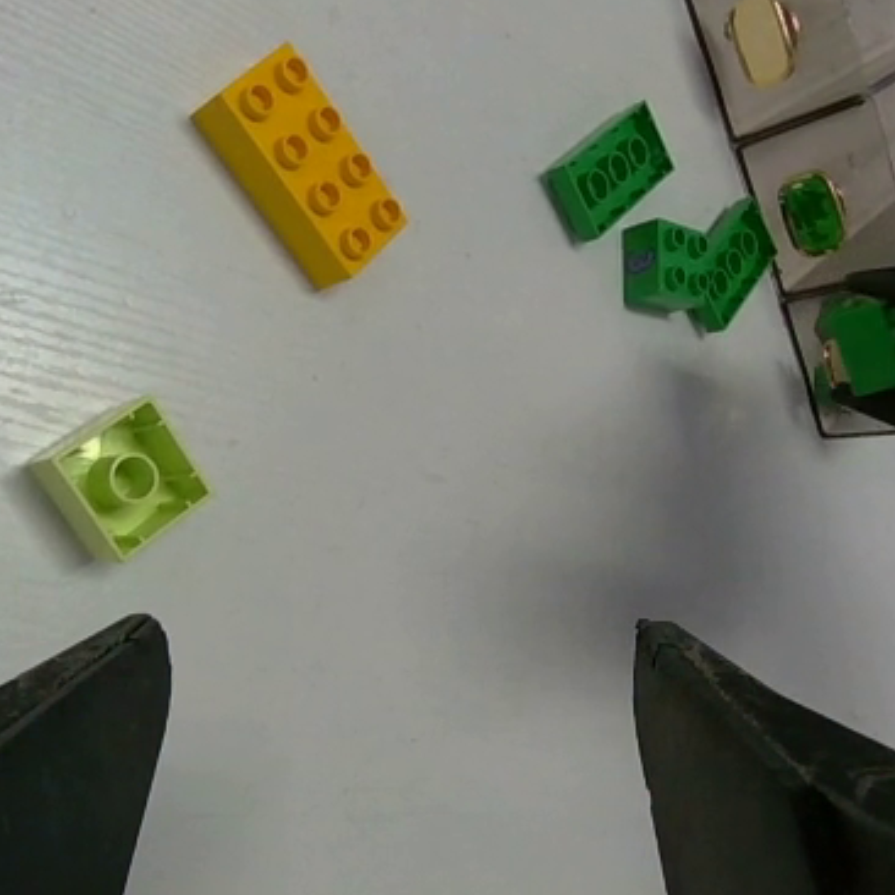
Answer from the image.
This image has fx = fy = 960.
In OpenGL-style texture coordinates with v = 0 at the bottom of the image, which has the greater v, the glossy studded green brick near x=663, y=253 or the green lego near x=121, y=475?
the glossy studded green brick

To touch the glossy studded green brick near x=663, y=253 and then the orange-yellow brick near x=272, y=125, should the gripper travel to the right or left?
left

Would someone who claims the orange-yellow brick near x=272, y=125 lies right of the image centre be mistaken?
yes

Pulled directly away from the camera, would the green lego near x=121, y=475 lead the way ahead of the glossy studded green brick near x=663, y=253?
no

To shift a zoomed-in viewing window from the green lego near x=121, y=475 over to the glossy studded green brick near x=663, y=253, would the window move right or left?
right

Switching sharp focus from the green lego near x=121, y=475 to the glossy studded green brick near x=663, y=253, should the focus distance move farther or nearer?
farther

